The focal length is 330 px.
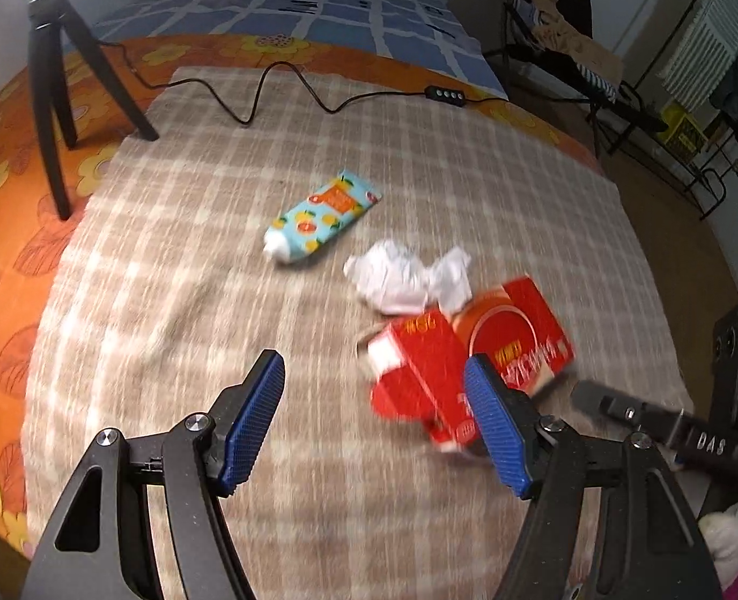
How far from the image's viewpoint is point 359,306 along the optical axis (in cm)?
21.1

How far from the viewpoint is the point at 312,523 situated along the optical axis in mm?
150

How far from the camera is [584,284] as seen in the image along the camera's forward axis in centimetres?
28.8

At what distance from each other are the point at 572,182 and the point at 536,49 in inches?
27.91

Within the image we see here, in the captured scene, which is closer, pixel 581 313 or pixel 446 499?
pixel 446 499

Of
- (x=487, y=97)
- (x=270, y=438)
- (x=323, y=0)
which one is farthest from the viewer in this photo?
(x=323, y=0)

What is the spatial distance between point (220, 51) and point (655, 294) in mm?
694

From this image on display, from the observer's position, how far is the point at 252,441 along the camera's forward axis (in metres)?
0.08

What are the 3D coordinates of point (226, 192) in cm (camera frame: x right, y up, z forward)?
(-10.6, 7.8, 22.0)

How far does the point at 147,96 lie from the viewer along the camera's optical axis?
0.25m

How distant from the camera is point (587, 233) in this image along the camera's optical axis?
330 mm

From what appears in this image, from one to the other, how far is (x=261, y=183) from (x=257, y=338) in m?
0.12

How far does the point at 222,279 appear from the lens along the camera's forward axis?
19.3 centimetres

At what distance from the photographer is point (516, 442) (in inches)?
2.80

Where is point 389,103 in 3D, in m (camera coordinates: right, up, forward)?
(0.023, 0.216, 0.319)

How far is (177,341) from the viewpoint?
0.17 metres

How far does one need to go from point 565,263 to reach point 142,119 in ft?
1.39

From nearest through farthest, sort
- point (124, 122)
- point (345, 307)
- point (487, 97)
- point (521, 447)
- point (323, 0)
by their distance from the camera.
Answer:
point (521, 447) → point (345, 307) → point (124, 122) → point (487, 97) → point (323, 0)

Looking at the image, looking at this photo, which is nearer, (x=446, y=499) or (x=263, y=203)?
(x=446, y=499)

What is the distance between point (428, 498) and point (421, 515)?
12 mm

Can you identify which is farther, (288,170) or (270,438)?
(288,170)

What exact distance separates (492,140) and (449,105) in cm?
6.9

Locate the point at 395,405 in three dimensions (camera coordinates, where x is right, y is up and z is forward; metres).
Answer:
(0.012, -0.051, 0.153)
